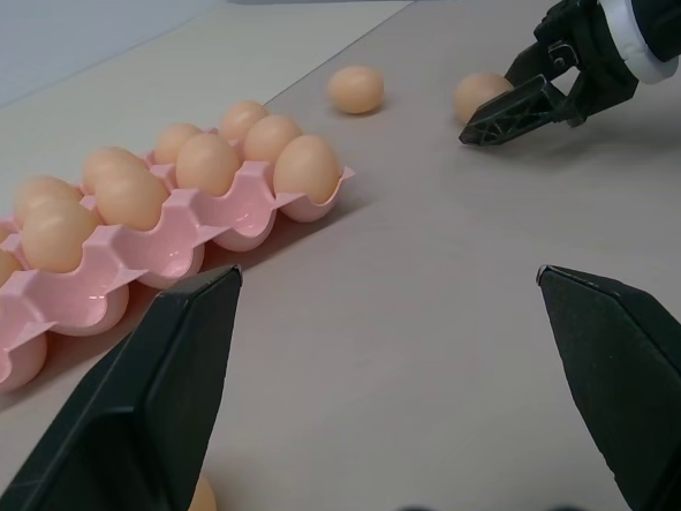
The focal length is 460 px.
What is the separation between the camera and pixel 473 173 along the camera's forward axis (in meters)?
0.293

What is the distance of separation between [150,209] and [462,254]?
0.176m

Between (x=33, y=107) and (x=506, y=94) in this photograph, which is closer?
(x=506, y=94)

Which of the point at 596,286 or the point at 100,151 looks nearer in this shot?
the point at 596,286

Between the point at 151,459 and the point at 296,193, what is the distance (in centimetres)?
20.7

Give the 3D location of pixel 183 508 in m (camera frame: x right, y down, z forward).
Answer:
(-0.025, 0.040, 0.071)

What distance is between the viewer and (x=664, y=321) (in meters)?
0.070

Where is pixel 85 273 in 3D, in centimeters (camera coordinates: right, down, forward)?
(-13.6, 1.0, 24.2)

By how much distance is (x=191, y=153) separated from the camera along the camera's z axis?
0.907 ft

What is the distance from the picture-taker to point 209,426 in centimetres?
8.2

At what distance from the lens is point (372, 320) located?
0.707 ft

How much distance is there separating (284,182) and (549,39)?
0.186 metres

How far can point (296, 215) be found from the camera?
10.52 inches

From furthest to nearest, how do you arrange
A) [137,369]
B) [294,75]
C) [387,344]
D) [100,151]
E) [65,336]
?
[294,75], [100,151], [65,336], [387,344], [137,369]

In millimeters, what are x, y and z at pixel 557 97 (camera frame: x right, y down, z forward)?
(126, -92, 262)

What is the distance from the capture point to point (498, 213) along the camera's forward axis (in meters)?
0.258

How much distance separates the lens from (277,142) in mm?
286

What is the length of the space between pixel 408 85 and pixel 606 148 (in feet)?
0.624

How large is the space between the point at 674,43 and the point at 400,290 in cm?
19.0

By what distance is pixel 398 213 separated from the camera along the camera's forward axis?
27.6 cm

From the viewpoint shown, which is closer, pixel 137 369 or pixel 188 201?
pixel 137 369

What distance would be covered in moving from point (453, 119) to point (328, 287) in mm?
193

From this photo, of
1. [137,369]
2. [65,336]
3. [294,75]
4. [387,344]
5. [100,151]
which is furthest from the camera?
[294,75]
